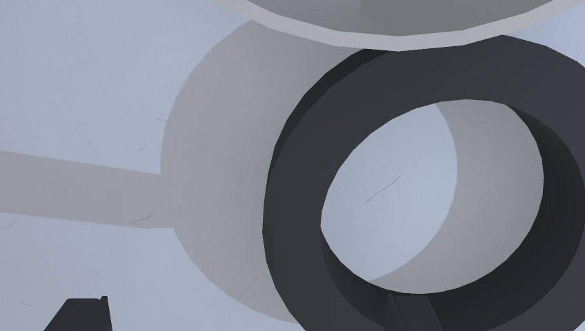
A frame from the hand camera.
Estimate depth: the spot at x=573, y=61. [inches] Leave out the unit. 4.7
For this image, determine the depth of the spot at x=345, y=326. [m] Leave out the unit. 0.147
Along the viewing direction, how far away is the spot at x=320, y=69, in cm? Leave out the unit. 14.5
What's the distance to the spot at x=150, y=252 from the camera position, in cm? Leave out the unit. 16.6
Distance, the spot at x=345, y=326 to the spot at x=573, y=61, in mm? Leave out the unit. 98
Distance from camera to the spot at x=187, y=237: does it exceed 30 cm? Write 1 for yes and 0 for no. 0
